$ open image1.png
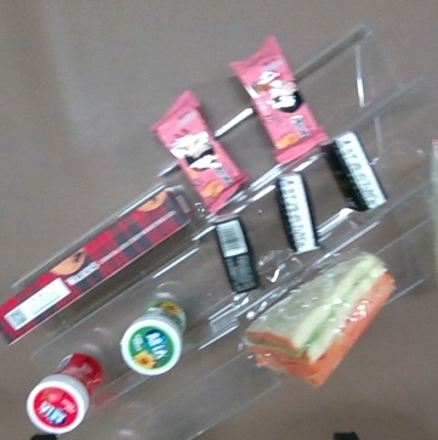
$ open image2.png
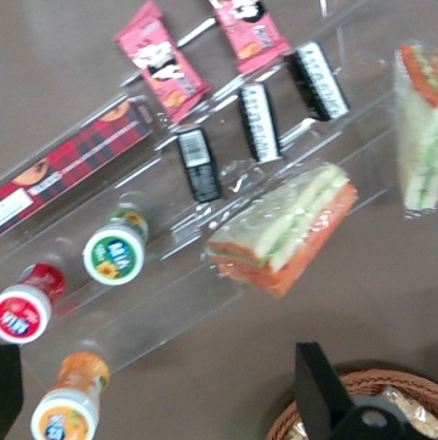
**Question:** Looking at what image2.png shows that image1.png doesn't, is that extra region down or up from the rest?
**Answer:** down

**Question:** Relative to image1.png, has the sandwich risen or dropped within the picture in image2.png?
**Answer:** risen

